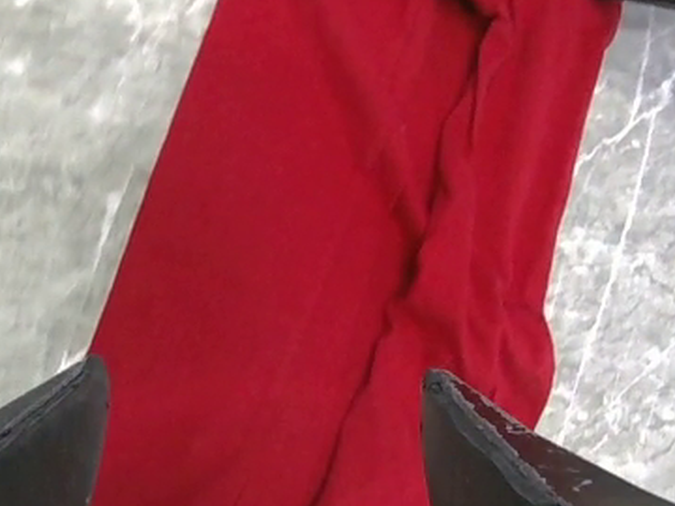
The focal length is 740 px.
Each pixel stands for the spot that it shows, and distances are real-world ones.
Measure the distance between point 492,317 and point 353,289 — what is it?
0.075 m

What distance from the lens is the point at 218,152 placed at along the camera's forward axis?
335 millimetres

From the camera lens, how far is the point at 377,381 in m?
0.366

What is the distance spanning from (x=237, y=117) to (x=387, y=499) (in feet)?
0.657

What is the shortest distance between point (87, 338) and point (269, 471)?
104mm

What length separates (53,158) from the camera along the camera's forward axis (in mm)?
297

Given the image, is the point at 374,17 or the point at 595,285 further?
the point at 595,285

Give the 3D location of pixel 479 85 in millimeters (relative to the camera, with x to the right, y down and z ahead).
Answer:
(76, -91, 410)

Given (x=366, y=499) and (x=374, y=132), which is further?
(x=374, y=132)

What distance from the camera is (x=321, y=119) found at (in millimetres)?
366

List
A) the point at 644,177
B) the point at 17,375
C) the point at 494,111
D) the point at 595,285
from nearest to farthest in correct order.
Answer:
the point at 17,375, the point at 494,111, the point at 595,285, the point at 644,177

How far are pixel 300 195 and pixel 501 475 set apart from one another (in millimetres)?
272

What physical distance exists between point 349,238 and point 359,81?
81 millimetres

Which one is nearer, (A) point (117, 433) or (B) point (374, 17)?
(A) point (117, 433)

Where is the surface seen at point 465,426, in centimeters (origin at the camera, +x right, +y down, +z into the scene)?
(2.0, 2.7, 11.3)

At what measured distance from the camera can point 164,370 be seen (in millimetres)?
310

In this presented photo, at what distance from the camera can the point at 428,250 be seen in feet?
1.213

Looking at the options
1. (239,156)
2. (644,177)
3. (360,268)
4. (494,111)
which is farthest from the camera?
(644,177)

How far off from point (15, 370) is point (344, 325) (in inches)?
6.04

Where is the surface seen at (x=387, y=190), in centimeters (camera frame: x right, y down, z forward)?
(2.5, -3.2, 38.2)

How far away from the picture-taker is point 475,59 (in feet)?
1.389

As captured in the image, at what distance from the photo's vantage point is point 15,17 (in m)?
0.294

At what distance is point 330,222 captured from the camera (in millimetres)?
363
